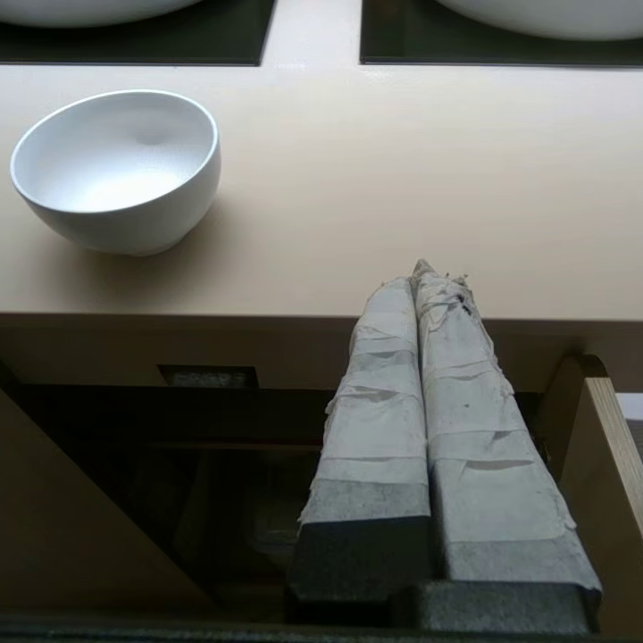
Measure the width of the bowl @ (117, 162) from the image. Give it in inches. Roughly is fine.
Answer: ~4in
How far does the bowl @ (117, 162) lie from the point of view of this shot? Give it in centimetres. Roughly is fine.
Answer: ~37cm
